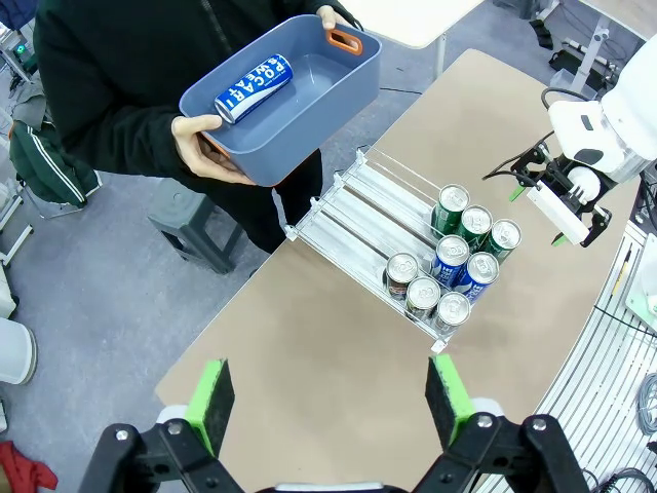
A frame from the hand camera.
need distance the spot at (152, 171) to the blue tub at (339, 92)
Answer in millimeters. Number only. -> 328
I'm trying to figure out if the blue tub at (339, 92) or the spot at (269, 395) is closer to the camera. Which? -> blue tub at (339, 92)
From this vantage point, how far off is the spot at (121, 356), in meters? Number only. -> 1.620
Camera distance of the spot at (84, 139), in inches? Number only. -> 20.8
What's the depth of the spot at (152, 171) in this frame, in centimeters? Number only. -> 55.7
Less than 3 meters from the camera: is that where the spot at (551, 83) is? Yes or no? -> yes
